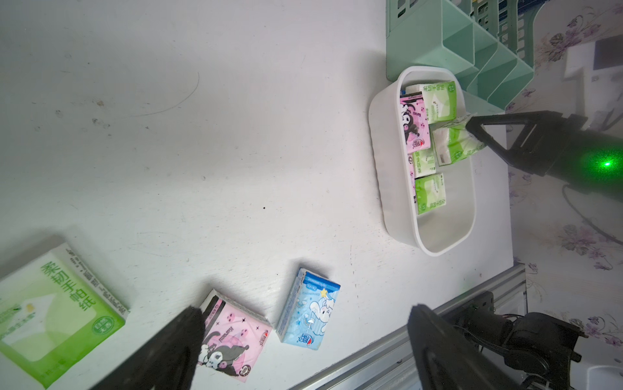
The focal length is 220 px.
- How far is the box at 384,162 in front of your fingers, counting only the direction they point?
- 235 mm
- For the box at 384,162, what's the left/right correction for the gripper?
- 110 mm to the right
